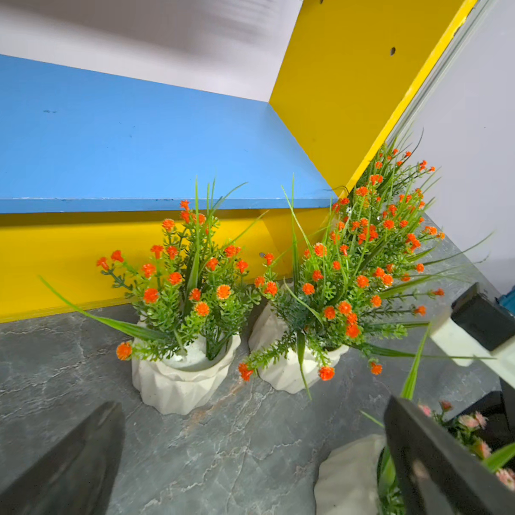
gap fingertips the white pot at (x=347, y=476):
21.4 cm.
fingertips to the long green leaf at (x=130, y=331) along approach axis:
8.0 cm.
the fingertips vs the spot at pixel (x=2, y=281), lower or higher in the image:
Lower.
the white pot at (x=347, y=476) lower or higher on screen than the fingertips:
Lower.
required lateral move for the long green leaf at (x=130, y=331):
Left.
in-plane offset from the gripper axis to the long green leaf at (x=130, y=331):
Left 7.4 cm, down 3.5 cm.
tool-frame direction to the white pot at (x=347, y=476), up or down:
Down.
